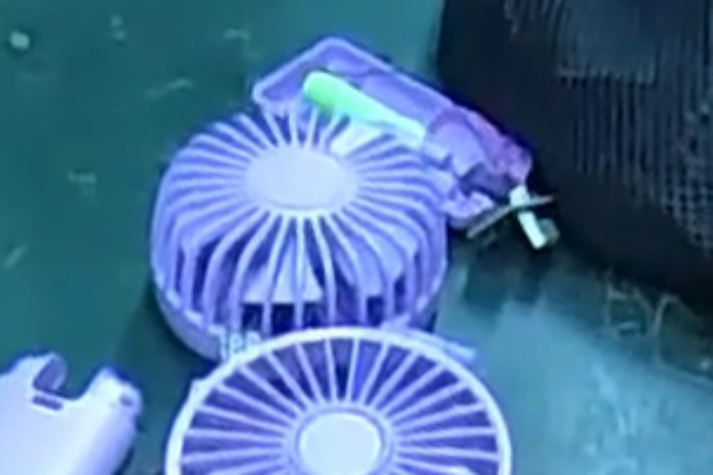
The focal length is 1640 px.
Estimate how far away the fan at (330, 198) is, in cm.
51.2
